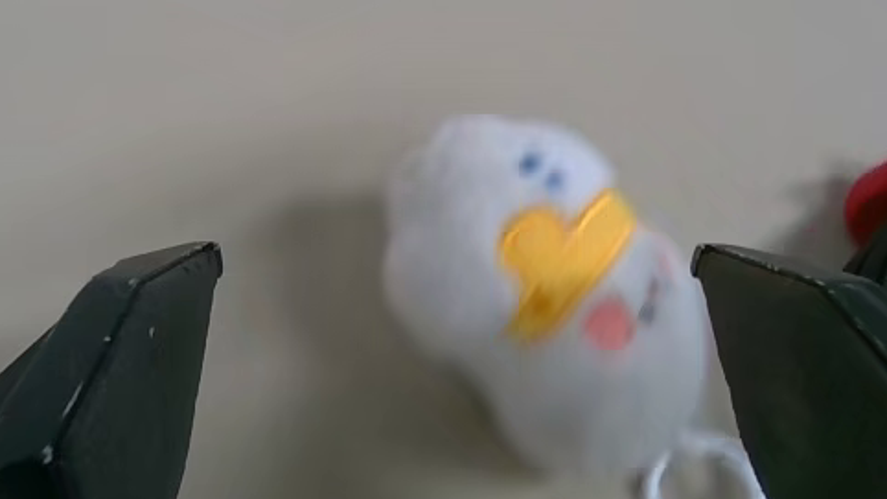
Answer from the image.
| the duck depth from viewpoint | 0.123 m |
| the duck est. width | 0.044 m |
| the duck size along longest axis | 0.070 m |
